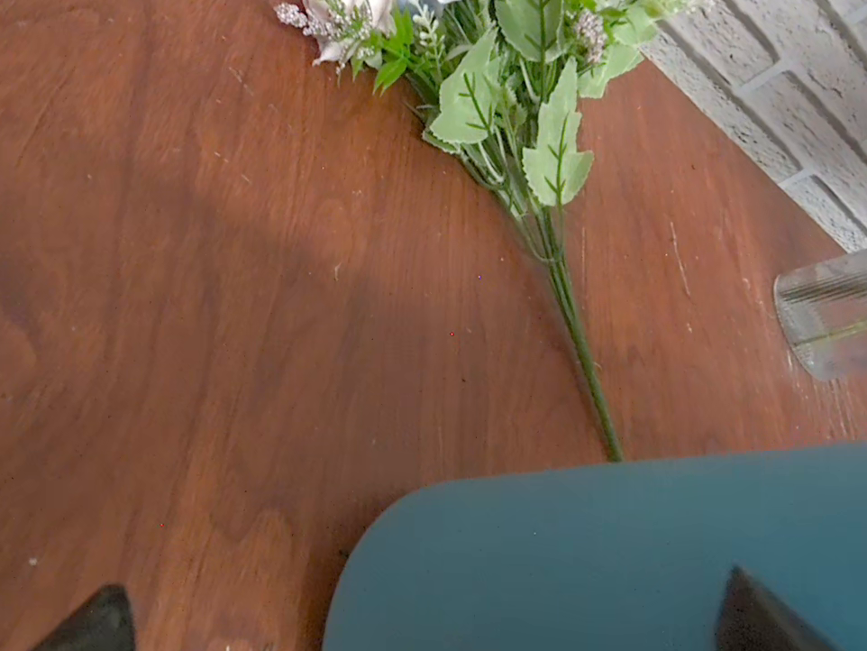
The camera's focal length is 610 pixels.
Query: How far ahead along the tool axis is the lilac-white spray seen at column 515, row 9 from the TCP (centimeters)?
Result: 22.2
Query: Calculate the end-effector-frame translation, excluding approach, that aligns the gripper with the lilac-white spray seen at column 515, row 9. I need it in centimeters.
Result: 3.7 right; 5.9 up
